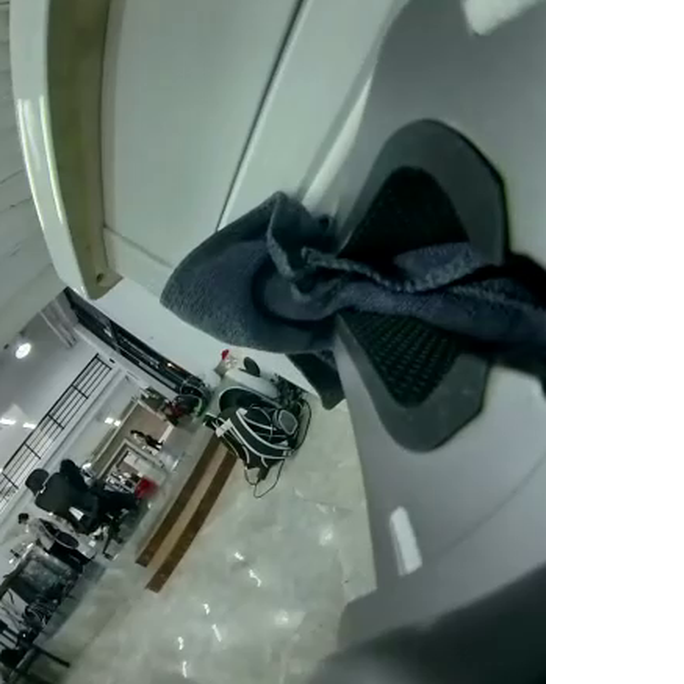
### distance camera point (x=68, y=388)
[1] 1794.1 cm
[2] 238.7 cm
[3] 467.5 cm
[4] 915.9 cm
[3] 467.5 cm

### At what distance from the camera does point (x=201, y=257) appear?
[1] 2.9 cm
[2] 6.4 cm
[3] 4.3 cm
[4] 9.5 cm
[4] 9.5 cm

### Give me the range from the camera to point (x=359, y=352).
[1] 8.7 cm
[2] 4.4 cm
[1] 8.7 cm

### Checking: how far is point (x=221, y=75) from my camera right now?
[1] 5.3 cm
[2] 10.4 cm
[1] 5.3 cm

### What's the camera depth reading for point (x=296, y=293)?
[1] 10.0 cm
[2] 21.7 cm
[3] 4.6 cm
[1] 10.0 cm

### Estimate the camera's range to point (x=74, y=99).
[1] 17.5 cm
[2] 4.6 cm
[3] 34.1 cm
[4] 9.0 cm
[2] 4.6 cm

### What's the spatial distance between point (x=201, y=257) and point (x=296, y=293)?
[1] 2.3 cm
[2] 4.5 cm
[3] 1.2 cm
[2] 4.5 cm

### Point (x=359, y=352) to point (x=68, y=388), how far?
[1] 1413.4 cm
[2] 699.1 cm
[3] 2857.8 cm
[2] 699.1 cm

